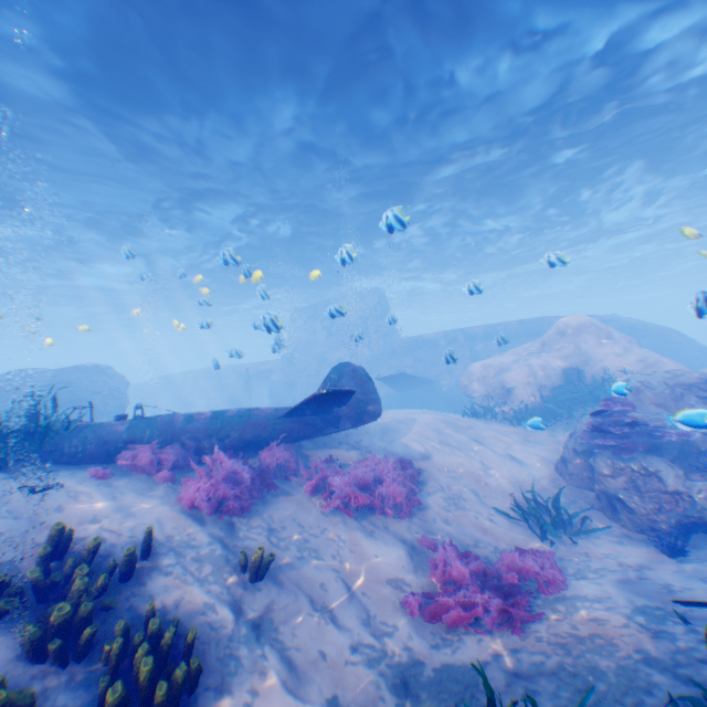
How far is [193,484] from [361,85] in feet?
38.8

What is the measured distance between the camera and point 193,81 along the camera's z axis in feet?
33.1

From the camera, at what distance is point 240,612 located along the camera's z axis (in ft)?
15.7

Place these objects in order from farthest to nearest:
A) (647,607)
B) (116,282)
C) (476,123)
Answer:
(116,282) > (476,123) > (647,607)

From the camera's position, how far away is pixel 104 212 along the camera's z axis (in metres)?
16.8

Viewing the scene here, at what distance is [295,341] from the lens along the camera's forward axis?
31484 mm

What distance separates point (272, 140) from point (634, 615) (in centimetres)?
1548

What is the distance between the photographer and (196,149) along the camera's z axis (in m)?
13.0

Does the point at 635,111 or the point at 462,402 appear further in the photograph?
the point at 462,402

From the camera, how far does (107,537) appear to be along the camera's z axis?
5.30 meters

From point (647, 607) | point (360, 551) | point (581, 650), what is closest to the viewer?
point (581, 650)

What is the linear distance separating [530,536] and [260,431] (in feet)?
22.2

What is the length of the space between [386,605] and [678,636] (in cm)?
374

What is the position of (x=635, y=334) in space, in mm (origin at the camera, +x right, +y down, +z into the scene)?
(17378, -1190, 21766)

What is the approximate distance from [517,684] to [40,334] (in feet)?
192

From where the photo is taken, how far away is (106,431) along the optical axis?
7.81 metres

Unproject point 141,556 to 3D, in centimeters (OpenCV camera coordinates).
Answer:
(-306, 293, 511)

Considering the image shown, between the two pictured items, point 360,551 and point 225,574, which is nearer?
point 225,574

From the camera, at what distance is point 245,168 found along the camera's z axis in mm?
14375

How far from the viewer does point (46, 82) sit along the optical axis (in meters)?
9.70

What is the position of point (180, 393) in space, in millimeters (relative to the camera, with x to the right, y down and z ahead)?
(-15130, 3529, 30938)

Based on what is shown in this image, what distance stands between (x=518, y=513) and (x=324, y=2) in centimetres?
1280

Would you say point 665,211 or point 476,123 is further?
point 665,211
